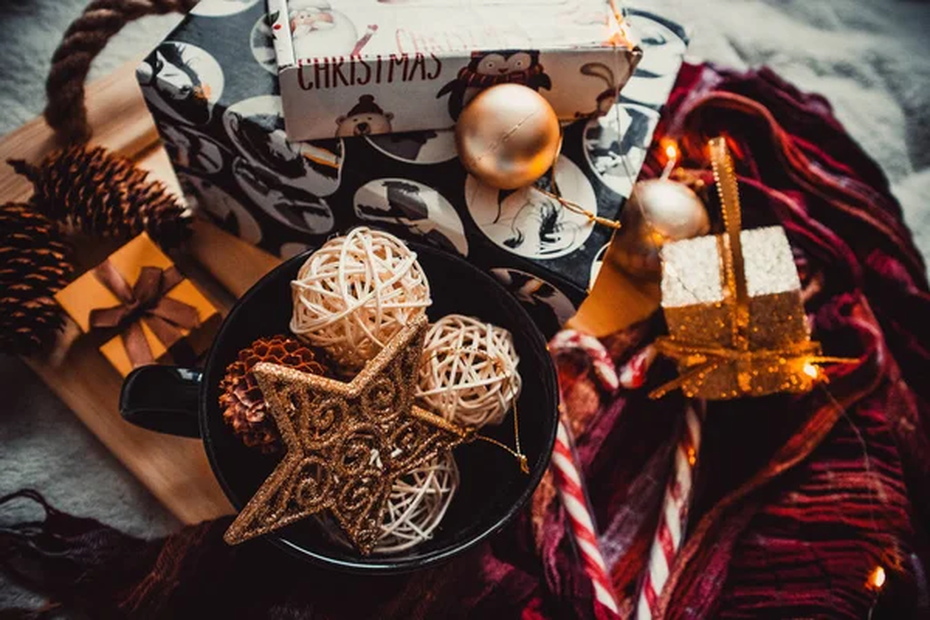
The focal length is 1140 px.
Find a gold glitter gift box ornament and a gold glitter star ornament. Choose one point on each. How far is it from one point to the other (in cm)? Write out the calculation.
Gold glitter gift box ornament: pixel (735, 309), depth ≈ 43.6 cm
Gold glitter star ornament: pixel (346, 442), depth ≈ 37.8 cm
Gap across the image ≈ 15.0 cm
Depth gap = 43.6 − 37.8 = 5.8 cm
Total distance = √(gap across the image² + depth gap²) = √(15.0² + 5.8²) = 16.1 cm
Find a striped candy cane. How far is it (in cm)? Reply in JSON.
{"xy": [580, 516], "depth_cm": 44.6}
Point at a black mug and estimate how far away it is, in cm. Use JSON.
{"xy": [473, 461], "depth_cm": 42.1}
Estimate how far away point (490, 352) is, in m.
0.392
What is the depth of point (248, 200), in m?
0.455
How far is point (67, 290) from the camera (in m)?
0.440
